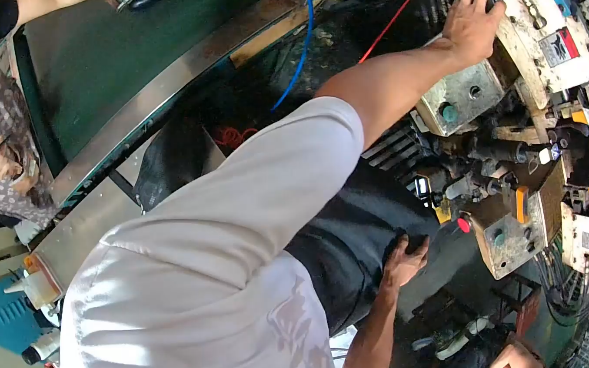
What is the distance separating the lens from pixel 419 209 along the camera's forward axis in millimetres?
1147

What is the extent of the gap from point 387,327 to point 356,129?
1.418 feet

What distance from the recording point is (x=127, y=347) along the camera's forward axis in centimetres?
11.0

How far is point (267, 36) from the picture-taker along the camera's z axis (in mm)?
666

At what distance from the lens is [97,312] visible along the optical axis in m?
0.109

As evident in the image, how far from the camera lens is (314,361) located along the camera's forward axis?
34.4 centimetres

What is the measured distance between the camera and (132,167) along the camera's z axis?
0.635 metres

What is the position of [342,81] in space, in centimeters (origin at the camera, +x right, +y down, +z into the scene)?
(5.1, -10.2, 25.5)

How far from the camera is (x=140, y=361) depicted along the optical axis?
111 mm

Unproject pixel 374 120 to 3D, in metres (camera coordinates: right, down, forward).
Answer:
(0.085, -0.064, 0.268)

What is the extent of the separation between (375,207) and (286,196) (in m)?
0.497

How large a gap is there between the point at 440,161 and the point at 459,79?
1.924 ft

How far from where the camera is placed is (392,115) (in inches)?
11.24

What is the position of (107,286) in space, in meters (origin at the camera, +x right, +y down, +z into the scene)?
(-0.103, 0.063, 0.117)

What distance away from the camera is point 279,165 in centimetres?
20.3
